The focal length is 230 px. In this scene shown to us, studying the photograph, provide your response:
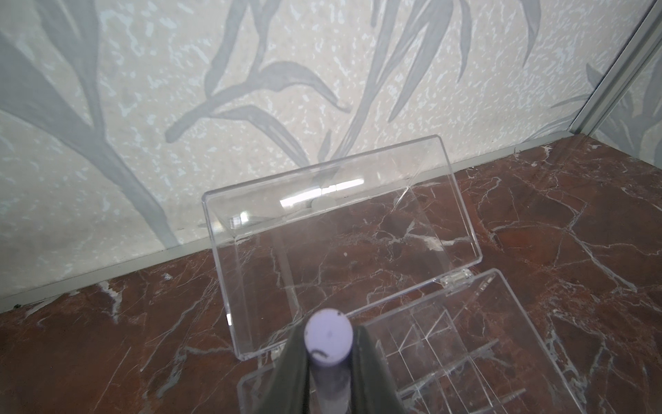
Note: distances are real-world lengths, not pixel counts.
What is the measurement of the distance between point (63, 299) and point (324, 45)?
39.3 cm

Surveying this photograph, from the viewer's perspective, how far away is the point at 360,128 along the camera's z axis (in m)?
0.328

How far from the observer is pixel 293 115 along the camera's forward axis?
28.3cm

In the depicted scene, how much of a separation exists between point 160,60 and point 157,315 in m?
0.236

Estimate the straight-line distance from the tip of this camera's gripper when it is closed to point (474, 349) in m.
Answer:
0.197

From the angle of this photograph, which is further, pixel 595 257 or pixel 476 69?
pixel 476 69

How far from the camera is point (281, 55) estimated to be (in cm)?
24.0

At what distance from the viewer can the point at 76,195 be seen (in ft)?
0.816

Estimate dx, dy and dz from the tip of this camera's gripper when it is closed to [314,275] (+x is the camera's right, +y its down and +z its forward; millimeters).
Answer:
(-18, 25, 177)

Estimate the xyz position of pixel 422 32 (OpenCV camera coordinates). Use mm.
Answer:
(112, -195, 279)

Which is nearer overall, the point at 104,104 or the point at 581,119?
the point at 104,104

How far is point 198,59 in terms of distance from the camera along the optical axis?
218mm

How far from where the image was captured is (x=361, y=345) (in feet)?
0.259

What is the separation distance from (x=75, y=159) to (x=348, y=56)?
0.981 feet

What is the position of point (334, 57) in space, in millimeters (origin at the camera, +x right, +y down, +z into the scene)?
(5, -155, 260)

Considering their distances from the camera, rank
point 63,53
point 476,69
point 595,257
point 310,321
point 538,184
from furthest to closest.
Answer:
point 538,184
point 476,69
point 595,257
point 63,53
point 310,321

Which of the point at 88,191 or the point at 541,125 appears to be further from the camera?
the point at 541,125

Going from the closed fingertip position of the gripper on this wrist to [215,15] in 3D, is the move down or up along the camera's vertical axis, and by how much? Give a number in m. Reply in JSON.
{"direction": "up", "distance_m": 0.207}

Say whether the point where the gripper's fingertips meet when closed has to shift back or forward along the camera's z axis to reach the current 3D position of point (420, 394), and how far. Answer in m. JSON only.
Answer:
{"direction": "forward", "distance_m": 0.097}

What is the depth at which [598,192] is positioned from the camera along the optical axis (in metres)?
0.351

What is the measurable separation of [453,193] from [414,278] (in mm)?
163

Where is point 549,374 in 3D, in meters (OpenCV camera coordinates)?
(0.192, 0.138, 0.202)

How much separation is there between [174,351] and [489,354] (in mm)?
296

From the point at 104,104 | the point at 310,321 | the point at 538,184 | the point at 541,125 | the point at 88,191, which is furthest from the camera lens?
the point at 541,125

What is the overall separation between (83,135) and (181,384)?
235mm

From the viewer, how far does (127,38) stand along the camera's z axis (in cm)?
19.2

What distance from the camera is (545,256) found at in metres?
0.281
